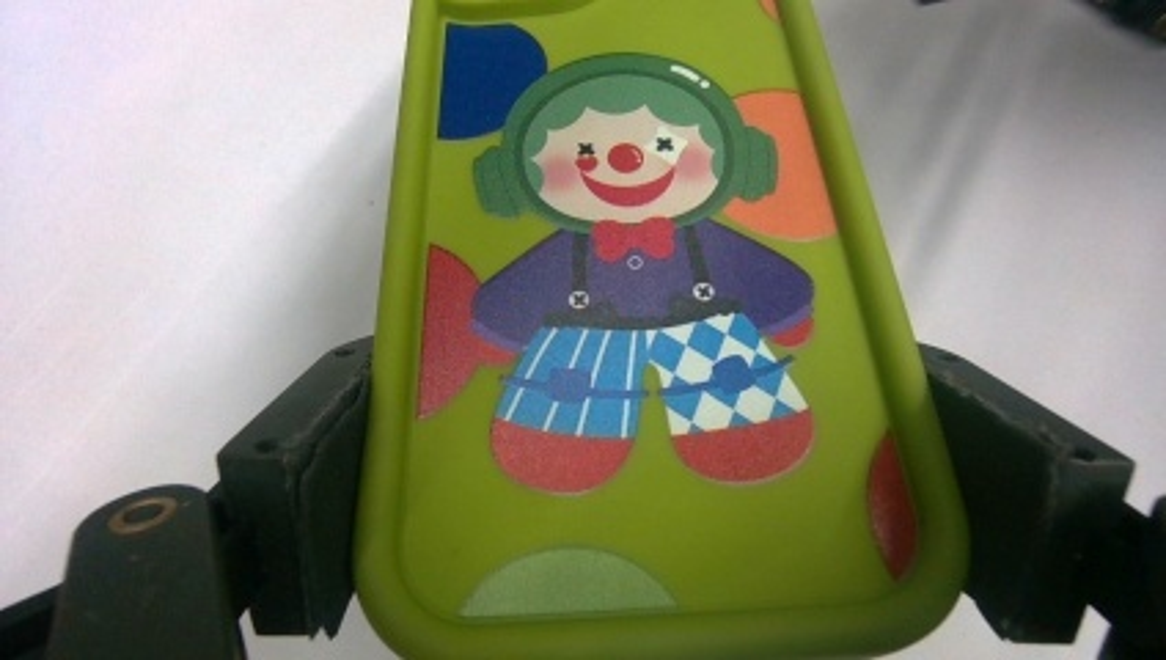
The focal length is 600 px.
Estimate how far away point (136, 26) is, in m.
0.201
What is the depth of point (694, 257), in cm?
8.3
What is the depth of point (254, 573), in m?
0.060
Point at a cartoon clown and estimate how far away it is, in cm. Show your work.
Location: (644, 290)
Opposite edges: (485, 280), (790, 262)
Size in pixels = sqrt((790 - 485)^2 + (280 - 262)^2) = 306 px
Physical size: about 4.2 cm
Depth = focal length * physical size / size in pixels = 600 * 4.2 / 306 = 8.2 cm
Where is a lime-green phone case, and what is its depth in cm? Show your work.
Location: (658, 488)
Opposite edges: (378, 330), (908, 330)
Size in pixels = 908 - 378 = 530 px
Physical size: about 6.8 cm
Depth = focal length * physical size / size in pixels = 600 * 6.8 / 530 = 7.7 cm
